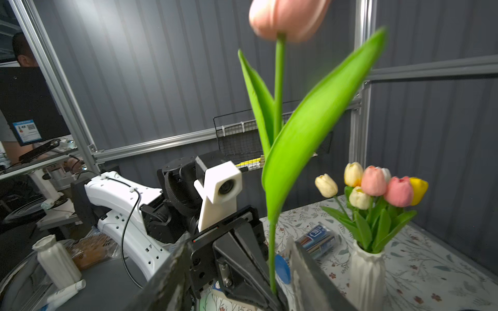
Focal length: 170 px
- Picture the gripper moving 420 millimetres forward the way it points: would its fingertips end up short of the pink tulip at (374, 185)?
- no
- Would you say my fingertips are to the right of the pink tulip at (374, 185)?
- no
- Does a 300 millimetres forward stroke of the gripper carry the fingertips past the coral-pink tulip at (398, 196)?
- yes
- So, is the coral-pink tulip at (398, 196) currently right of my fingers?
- yes
